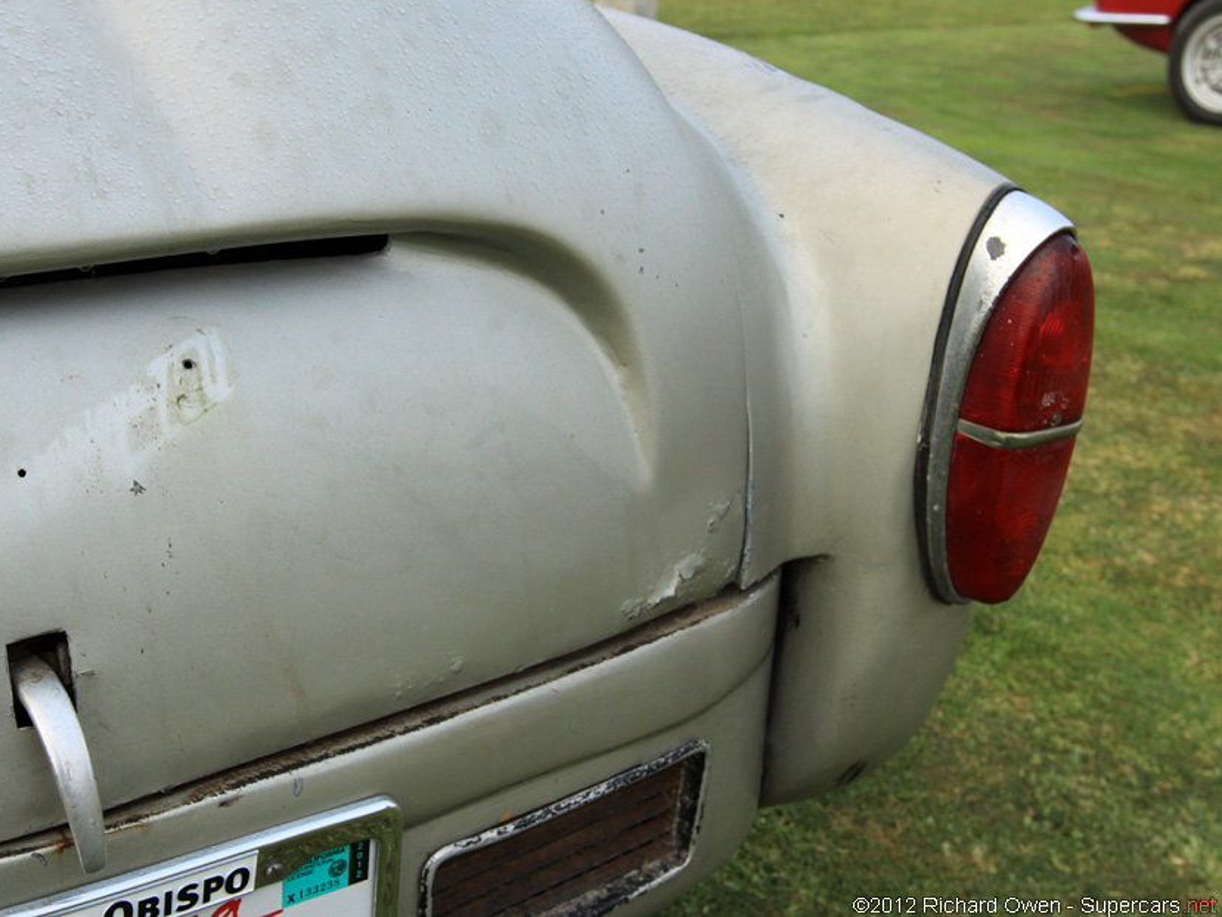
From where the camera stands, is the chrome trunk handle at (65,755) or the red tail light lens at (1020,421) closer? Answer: the chrome trunk handle
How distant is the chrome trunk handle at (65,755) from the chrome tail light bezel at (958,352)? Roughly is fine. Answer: 0.52 metres
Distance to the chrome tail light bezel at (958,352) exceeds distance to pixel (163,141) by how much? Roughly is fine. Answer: 0.18 metres
